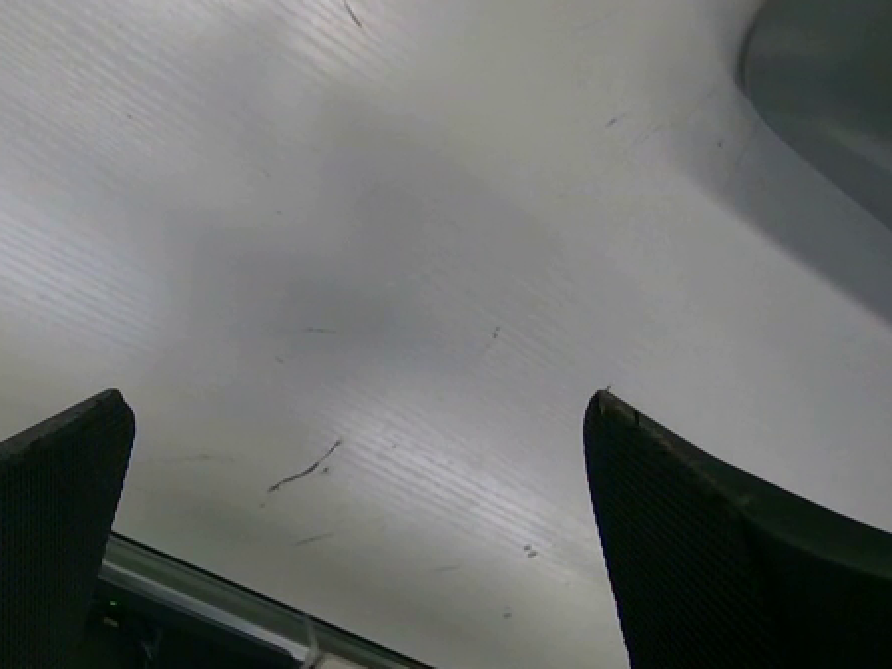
**On which side, left or right, of the fingers is the metal strip located at (134,566)? Tell me briefly.**
Going by the photo, left.

**How much farther forward along the approach axis is the metal strip located at (134,566) than the fingertips? [m] Tell me briefly.**
Roughly 0.055 meters.

